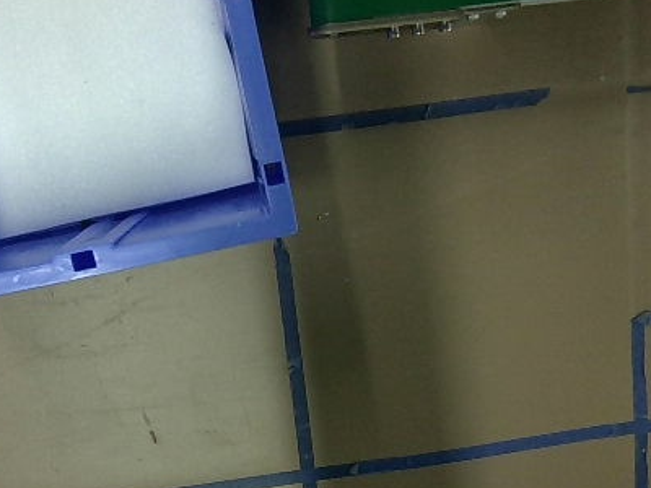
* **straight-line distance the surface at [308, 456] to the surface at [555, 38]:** 32.2 centimetres.
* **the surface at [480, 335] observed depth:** 51.8 centimetres.
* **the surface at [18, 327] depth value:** 49.0 centimetres.
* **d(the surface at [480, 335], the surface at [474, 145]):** 12.9 centimetres.
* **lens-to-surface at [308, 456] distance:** 52.1 centimetres.
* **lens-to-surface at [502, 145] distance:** 50.0 centimetres.
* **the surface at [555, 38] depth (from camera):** 49.2 centimetres.
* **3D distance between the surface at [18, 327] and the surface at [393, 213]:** 25.9 centimetres.
